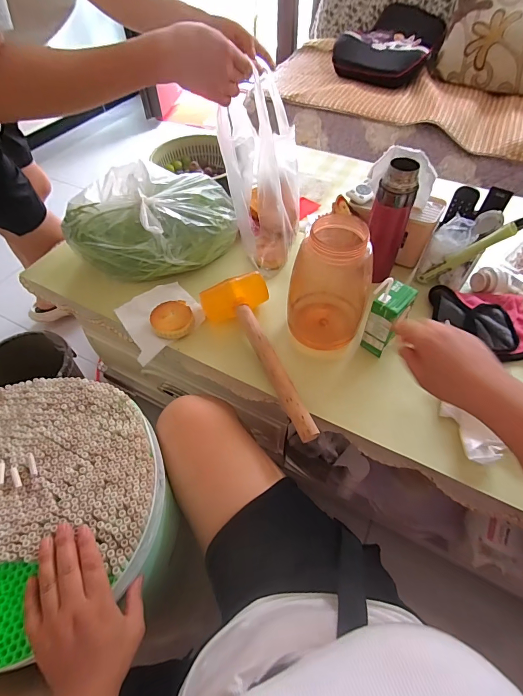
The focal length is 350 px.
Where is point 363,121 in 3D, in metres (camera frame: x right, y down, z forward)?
(0.377, -0.837, 1.309)

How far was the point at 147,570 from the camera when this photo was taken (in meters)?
0.45

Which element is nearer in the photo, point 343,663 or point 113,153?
point 343,663

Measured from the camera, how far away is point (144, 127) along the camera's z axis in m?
2.36

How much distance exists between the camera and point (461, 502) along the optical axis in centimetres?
50.5

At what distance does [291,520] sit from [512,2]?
2.04 meters

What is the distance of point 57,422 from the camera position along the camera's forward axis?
49.0cm

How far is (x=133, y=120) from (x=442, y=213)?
2.37 m

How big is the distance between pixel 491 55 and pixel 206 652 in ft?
6.44

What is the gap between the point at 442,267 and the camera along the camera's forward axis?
641 mm

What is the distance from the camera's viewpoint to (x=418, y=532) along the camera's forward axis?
0.77 meters

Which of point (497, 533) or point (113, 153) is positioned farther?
point (113, 153)

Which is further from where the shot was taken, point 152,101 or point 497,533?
point 152,101

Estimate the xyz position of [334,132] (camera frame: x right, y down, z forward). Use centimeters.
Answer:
(27.7, -82.4, 135.4)

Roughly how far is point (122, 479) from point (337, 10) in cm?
216.2

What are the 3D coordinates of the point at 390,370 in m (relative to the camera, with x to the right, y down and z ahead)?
(0.211, 0.037, 0.578)

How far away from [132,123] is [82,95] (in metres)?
2.22

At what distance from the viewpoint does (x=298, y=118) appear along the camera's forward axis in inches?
53.78

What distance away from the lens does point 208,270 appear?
72.3 centimetres

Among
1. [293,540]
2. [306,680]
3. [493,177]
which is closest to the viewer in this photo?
[306,680]

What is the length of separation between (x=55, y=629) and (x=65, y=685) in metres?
0.05

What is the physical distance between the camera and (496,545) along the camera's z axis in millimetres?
693

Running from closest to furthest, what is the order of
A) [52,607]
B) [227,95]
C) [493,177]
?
[52,607] → [227,95] → [493,177]
